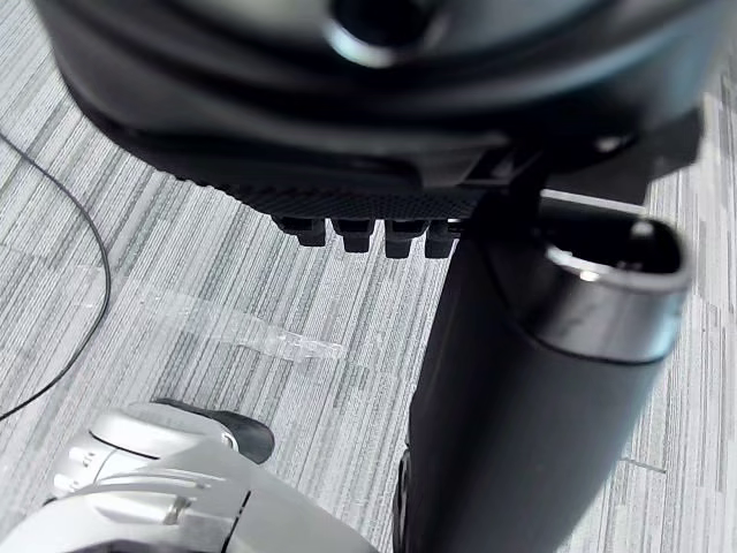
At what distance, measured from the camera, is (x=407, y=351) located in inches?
25.61

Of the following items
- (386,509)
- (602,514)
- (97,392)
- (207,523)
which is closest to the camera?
(207,523)

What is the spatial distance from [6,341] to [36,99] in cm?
38.8

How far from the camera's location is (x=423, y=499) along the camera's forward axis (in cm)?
5.9

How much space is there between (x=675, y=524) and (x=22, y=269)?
1.366 m

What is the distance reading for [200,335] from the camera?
21.66 inches

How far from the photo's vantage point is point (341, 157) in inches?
1.77

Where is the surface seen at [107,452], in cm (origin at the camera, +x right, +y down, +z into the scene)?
(-24.7, 14.0, 30.5)

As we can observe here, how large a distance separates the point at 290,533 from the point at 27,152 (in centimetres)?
71.3

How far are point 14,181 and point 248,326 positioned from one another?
41.1cm

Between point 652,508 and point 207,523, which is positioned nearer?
point 207,523

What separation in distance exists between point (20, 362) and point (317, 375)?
420mm

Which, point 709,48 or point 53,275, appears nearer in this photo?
point 709,48

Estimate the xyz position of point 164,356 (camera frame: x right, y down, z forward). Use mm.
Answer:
(-339, 95, 531)

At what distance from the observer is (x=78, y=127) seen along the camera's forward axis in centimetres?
55.0

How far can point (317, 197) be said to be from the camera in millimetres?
62

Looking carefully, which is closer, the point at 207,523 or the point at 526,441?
the point at 526,441

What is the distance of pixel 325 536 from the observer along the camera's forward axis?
0.159 m

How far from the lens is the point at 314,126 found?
42 millimetres

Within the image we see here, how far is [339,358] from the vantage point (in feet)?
1.998

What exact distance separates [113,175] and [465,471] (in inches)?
27.92

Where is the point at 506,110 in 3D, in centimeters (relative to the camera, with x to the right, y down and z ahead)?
(1.5, -2.2, 4.0)

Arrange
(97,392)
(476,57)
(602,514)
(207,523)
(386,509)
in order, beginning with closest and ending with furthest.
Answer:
(476,57) → (207,523) → (97,392) → (386,509) → (602,514)
